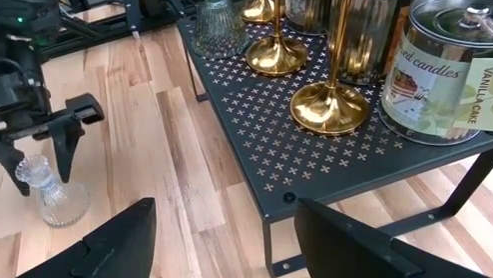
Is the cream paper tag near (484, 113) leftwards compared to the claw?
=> No
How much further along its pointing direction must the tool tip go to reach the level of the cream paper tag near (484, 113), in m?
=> 0.107 m
